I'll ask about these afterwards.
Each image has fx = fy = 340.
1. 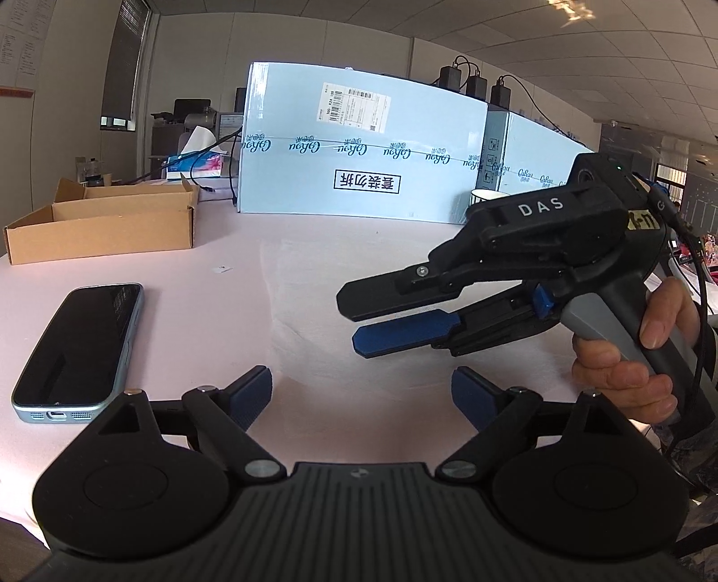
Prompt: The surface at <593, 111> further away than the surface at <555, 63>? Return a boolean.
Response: True

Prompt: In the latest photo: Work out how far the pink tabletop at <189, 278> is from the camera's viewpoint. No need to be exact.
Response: ~29cm.

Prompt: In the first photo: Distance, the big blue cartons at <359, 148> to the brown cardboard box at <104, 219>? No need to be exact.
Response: ~45cm.

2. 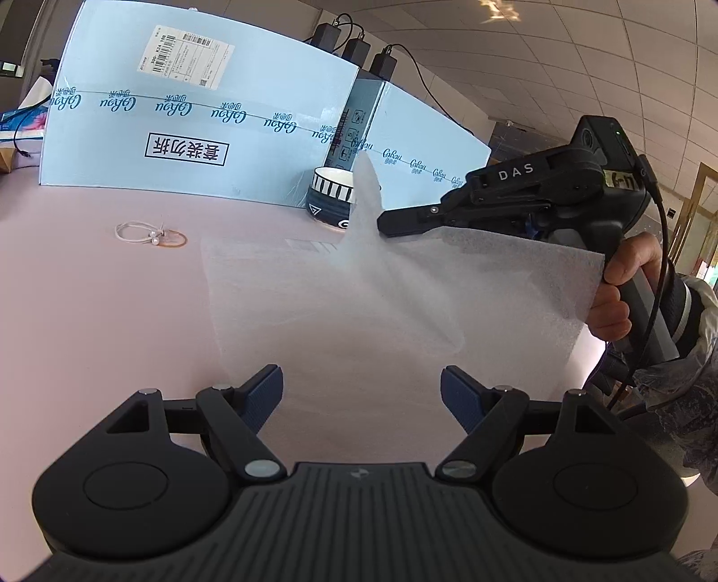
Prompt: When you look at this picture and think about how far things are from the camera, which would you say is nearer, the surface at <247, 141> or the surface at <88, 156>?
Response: The surface at <88, 156>.

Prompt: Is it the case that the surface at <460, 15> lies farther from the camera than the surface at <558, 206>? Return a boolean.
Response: True

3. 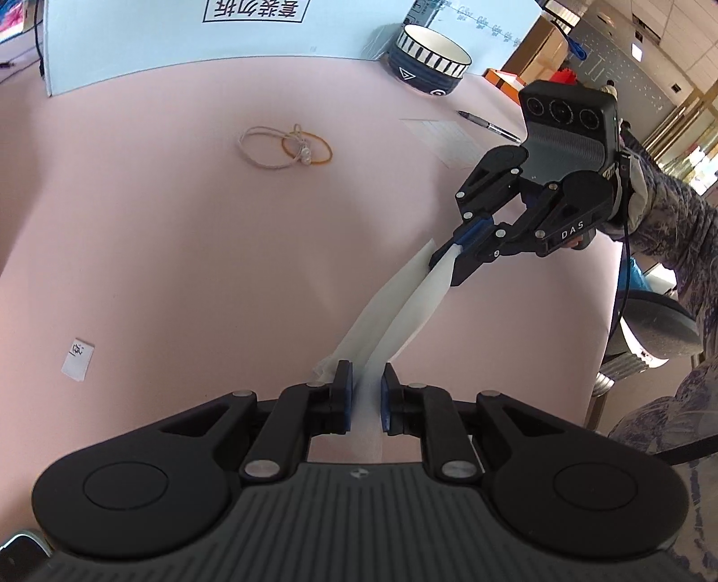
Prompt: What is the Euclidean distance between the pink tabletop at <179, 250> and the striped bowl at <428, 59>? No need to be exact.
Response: ~40cm.

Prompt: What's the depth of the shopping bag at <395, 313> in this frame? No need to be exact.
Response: ~20cm.

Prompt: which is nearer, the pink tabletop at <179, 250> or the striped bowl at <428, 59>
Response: The pink tabletop.

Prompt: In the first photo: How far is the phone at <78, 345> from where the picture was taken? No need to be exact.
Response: ~15cm.

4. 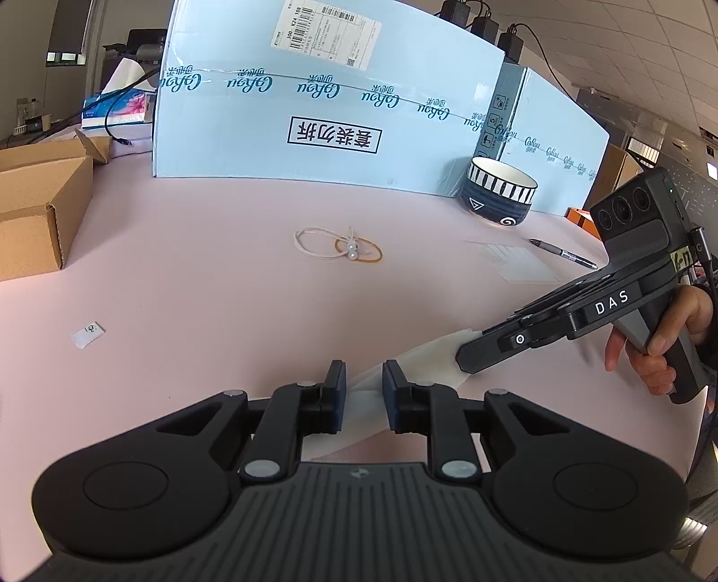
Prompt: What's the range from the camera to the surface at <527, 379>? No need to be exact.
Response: ~20cm.

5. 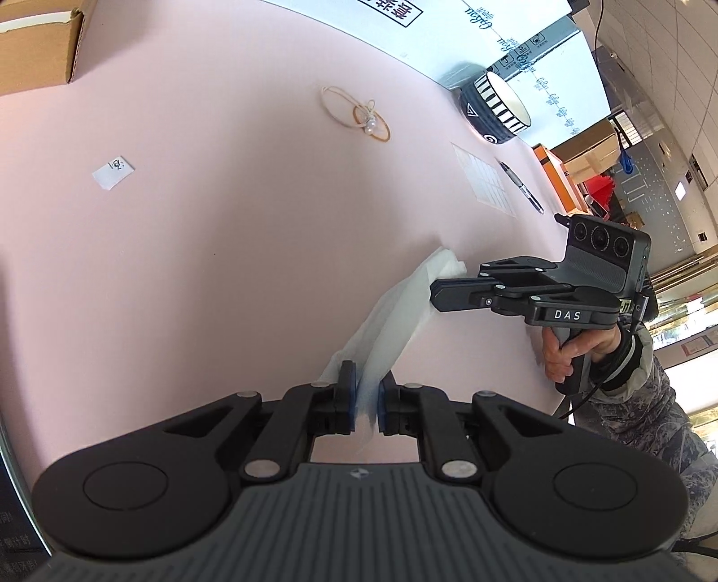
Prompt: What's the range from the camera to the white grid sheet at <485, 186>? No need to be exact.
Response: ~40cm.

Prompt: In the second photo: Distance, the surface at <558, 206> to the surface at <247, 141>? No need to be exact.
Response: ~46cm.

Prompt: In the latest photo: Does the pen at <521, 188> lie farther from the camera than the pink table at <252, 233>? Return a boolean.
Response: True

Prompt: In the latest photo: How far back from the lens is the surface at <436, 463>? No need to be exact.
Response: ~6cm.

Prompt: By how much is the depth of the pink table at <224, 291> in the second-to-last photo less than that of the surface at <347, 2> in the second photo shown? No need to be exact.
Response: 273cm.

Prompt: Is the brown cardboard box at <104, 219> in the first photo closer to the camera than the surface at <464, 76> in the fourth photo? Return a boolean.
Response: True

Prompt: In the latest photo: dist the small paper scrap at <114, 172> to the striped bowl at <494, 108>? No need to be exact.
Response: ~49cm.

